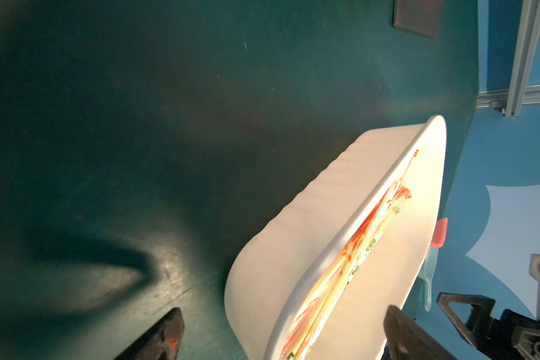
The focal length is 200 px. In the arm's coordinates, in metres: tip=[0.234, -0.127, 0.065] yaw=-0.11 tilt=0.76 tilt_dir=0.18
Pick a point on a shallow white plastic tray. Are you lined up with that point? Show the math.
Shallow white plastic tray: at (286, 256)
Spot straight below the gripper: (273, 292)
Offset right in the picture ≈ 0.014 m
Offset up in the picture ≈ 0.010 m
Picture right, in the arm's axes = (cos(yaw), sin(yaw)) = (cos(-0.11), sin(-0.11)) = (0.994, -0.110)
Picture up, in the arm's axes = (-sin(yaw), cos(yaw)) = (0.110, 0.994)
Move = offset right × picture right + offset up × picture up = 0.014 × (0.994, -0.110) + 0.010 × (0.110, 0.994) = (0.015, 0.008) m
New position = tip + move = (0.234, -0.127) + (0.015, 0.008) = (0.249, -0.119) m
Distance to move = √(0.015² + 0.008²) = 0.017 m
Lined up (within 0.02 m)? 0.017 < 0.02, so yes
